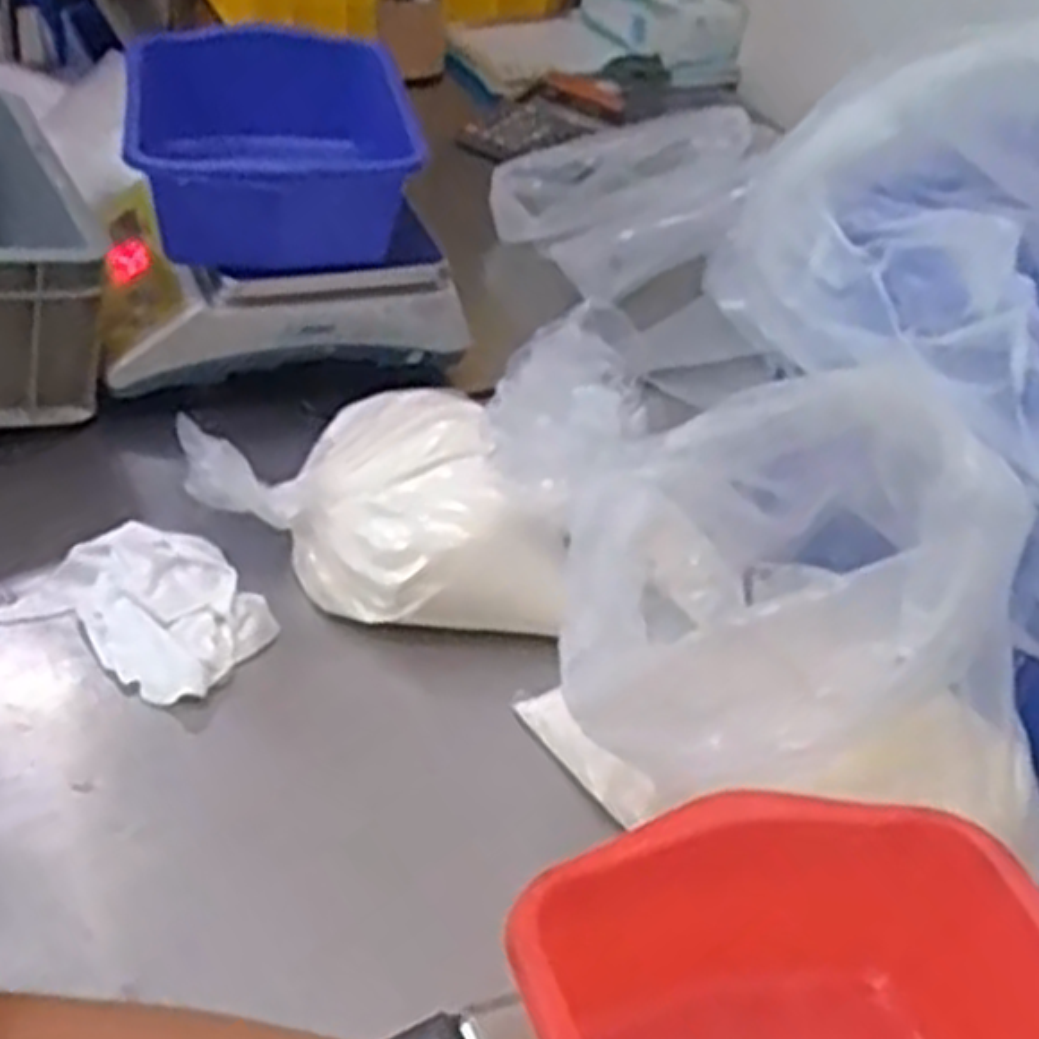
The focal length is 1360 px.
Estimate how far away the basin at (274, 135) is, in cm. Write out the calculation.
Opposite edges: (121, 149), (428, 149)
Real size ~ 24.2 cm
Size in pixels = 428 - 121 = 307 px
Distance = focal length * real size / size in pixels = 1360 * 24.2 / 307 = 107.2 cm
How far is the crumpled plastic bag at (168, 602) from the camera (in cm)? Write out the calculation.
Opposite edges: (103, 533), (225, 681)
Real size ~ 12.5 cm
Size in pixels = sqrt((225 - 103)**2 + (681 - 533)**2) = 192 px
Distance = focal length * real size / size in pixels = 1360 * 12.5 / 192 = 88.5 cm
